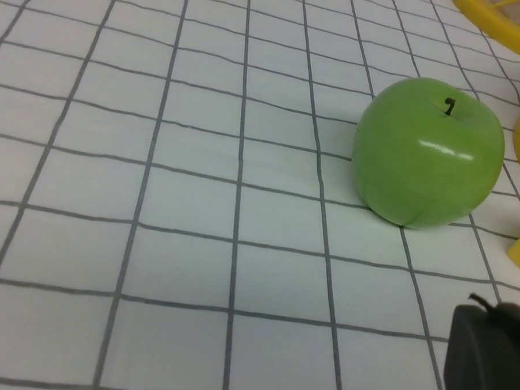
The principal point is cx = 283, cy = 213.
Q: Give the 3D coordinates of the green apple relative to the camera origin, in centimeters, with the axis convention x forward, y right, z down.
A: [24.7, 6.9, -3.2]
